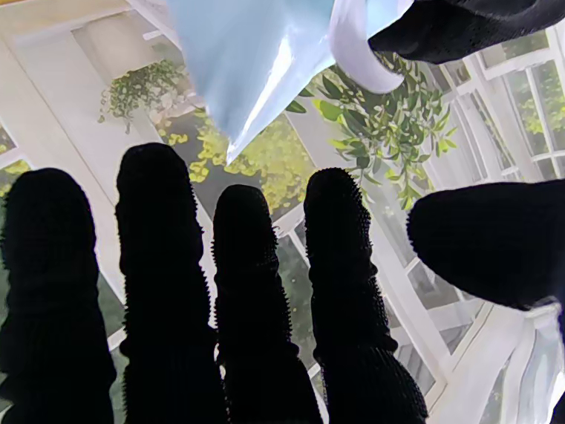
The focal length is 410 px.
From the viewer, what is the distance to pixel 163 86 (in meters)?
0.467

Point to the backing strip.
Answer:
(252, 38)

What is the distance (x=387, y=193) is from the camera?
2.148 ft

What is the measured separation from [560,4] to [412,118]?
55.2 cm

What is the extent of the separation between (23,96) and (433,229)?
0.440m

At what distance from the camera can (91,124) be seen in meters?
0.418

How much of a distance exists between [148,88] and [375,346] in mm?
426

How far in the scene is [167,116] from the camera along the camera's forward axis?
1.525ft

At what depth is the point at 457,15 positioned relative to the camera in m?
0.194

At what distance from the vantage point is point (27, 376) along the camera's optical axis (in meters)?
0.083

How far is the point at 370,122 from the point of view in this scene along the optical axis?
25.70 inches

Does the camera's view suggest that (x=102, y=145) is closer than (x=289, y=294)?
Yes

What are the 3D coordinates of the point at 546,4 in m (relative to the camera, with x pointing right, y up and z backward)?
(0.105, 0.083, -0.170)

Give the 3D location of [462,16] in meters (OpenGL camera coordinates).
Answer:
(0.082, 0.090, -0.193)

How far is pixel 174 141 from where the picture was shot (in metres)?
0.466

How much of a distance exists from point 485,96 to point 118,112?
2.383 feet

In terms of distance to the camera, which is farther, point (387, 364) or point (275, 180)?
point (275, 180)
